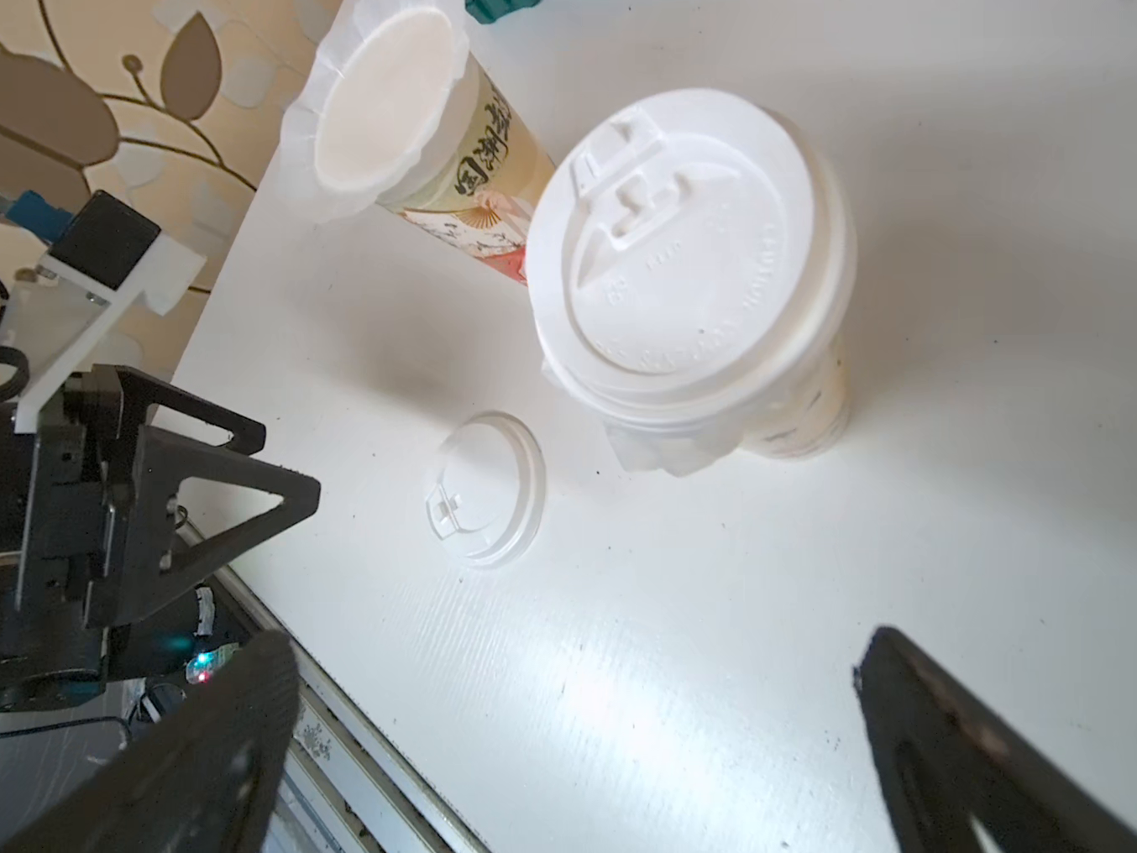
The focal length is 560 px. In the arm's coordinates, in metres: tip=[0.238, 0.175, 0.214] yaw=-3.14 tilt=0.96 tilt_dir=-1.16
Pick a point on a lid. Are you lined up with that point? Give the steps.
Lid: pixel (484, 481)
Where the gripper would land if lowered vertically: (792, 618)
Gap right in the image ≈ -0.175 m
Gap up in the image ≈ 0.069 m
Image right, in the arm's axes = (cos(yaw), sin(yaw)) = (cos(-3.14), sin(-3.14)) = (-1.000, -0.002)
Image up, in the arm's axes = (-sin(yaw), cos(yaw)) = (0.002, -1.000)
Move = gap right × image right + gap up × image up = -0.175 × (-1.000, -0.002) + 0.069 × (0.002, -1.000) = (0.175, -0.069) m
Goal = tip + move = (0.238, 0.175) + (0.175, -0.069) = (0.413, 0.106) m
Length of the move = √(0.175² + (-0.069)²) = 0.188 m
Lined up (within 0.02 m)? 0.188 ≥ 0.02, so no
